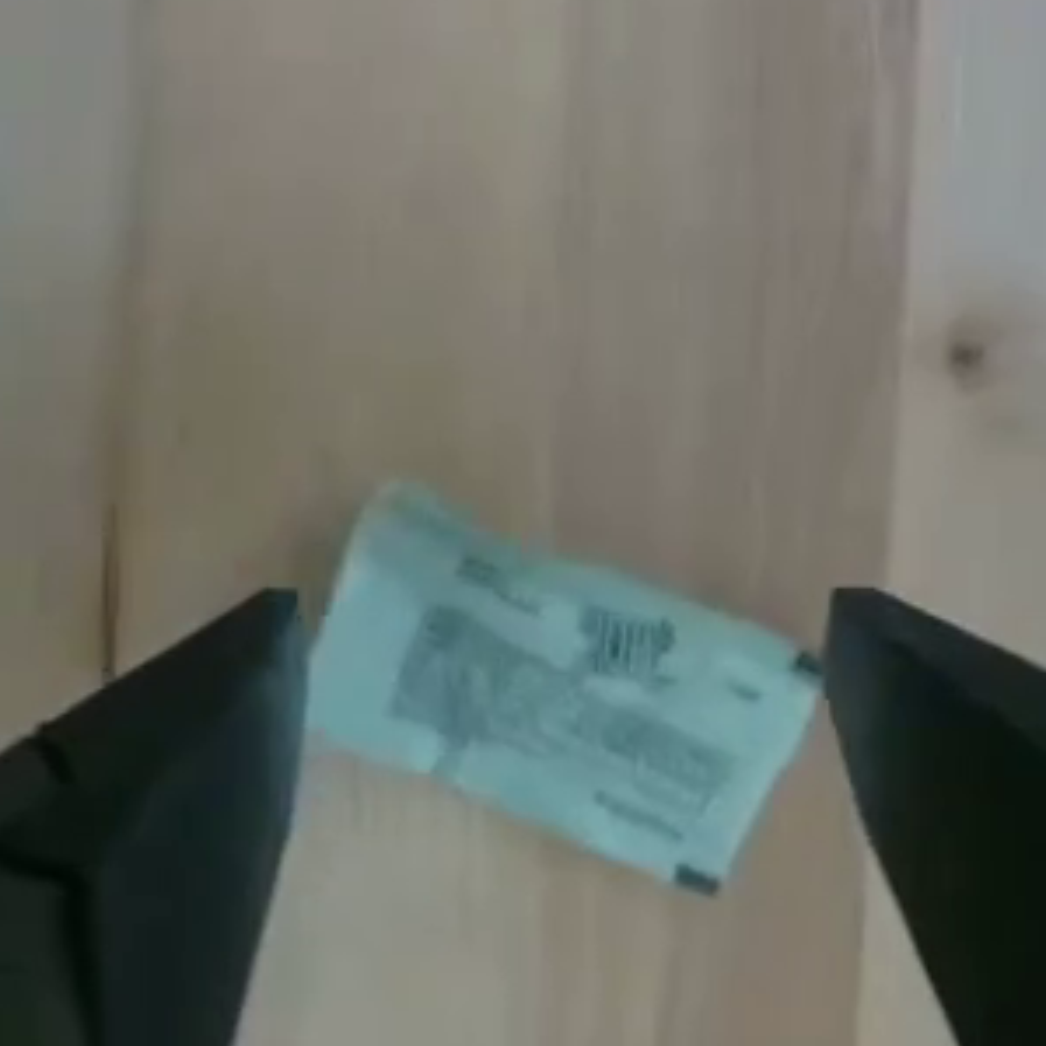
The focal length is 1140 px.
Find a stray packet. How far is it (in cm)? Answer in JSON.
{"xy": [519, 673], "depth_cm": 12.8}
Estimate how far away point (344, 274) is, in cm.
12.6
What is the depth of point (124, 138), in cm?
12.0
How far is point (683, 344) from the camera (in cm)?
13.4
